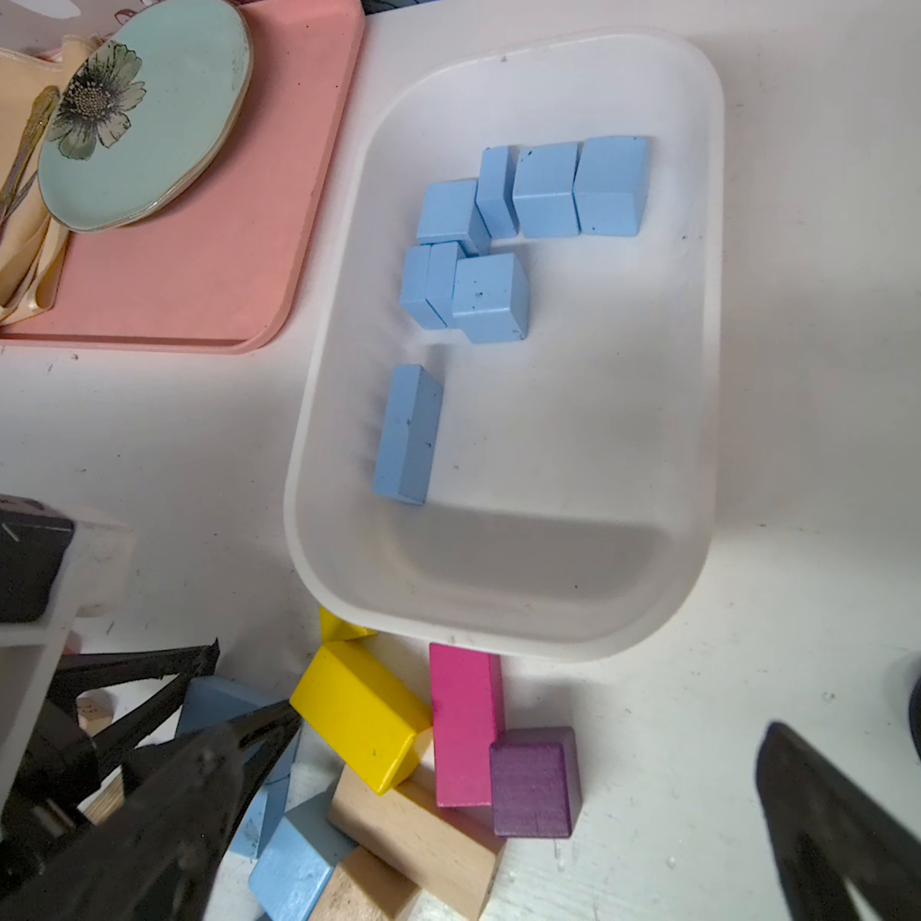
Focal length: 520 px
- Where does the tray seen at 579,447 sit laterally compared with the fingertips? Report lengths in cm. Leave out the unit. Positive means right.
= +3.7
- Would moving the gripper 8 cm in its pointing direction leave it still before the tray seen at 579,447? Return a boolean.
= true
